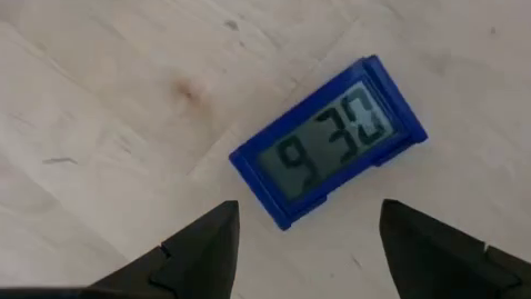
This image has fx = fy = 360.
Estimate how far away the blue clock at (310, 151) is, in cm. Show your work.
True span: about 6.7 cm
Opposite edges: (251, 190), (400, 94)
Apparent span = sqrt((400 - 251)^2 + (190 - 94)^2) = 177 px
Distance from the camera = focal length * true span / apparent span = 360 * 6.7 / 177 = 13.6 cm
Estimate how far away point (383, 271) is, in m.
0.152
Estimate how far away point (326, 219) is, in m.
0.149
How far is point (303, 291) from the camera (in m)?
0.156
